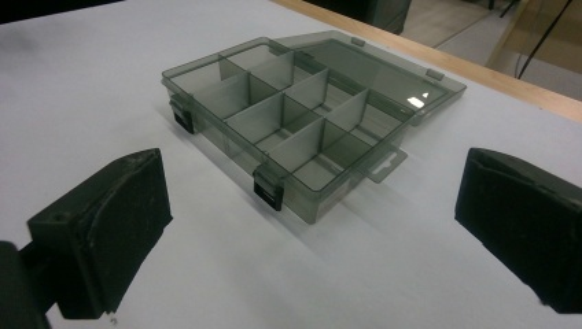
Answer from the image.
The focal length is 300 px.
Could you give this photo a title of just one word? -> Organizer
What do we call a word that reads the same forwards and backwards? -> A palindrome
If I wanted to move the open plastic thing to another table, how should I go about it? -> Close and latch it first
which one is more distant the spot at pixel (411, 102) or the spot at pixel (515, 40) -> My answer is the spot at pixel (515, 40).
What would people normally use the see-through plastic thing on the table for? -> Sorting and storing small items
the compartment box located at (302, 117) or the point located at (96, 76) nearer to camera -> The nearer one is the compartment box.
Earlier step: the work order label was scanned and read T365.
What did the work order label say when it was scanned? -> The work order label read T365.
